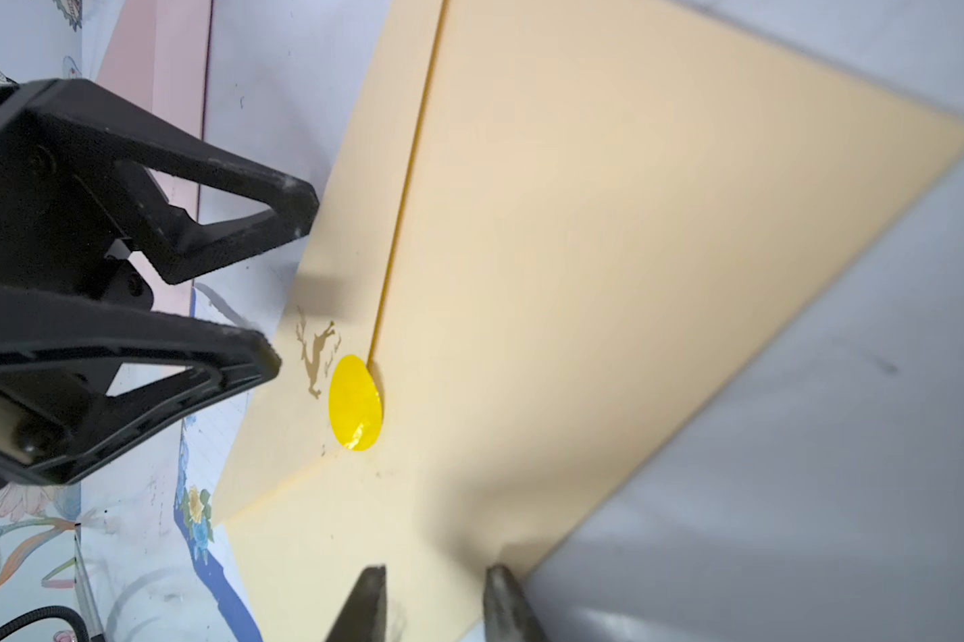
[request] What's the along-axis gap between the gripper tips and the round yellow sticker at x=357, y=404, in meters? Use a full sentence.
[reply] The axial distance from the jaws to the round yellow sticker at x=357, y=404 is 0.045 m.
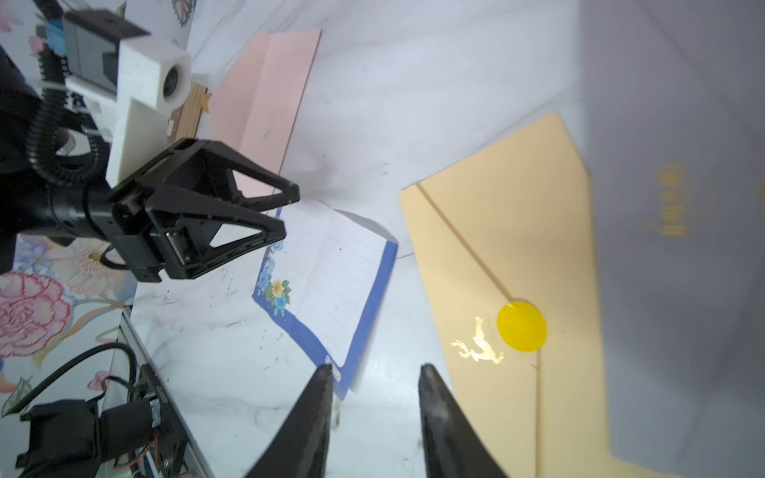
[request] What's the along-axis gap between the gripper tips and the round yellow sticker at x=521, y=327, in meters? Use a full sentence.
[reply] The axial distance from the jaws to the round yellow sticker at x=521, y=327 is 0.053 m.
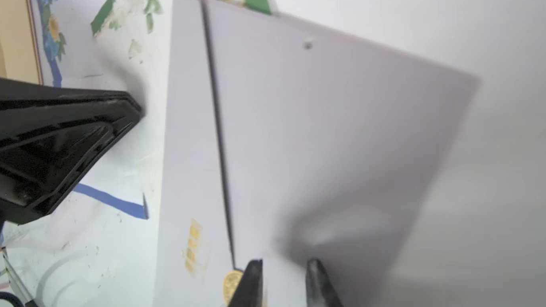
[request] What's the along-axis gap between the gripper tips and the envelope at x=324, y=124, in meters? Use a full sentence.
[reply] The axial distance from the jaws to the envelope at x=324, y=124 is 0.017 m.
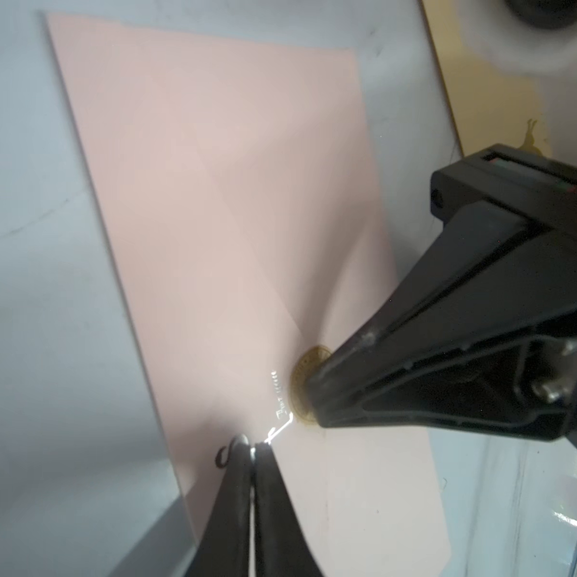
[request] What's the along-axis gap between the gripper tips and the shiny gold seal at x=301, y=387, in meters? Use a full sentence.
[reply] The axial distance from the jaws to the shiny gold seal at x=301, y=387 is 0.022 m.
